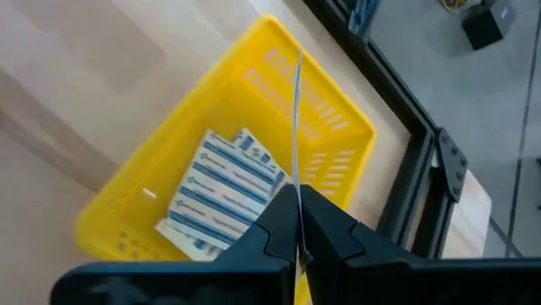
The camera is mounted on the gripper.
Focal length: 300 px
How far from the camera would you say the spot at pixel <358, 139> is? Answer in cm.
The spot at pixel <358, 139> sits about 21.0 centimeters away.
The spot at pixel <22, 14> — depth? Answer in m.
Depth: 0.159 meters.
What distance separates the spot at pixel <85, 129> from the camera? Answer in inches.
6.5 inches from the camera.
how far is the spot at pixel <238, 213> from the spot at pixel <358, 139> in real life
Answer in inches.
Around 3.9 inches, point to point.
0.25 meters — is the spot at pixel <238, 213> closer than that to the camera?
Yes
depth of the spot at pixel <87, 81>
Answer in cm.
16.9 centimeters, roughly.
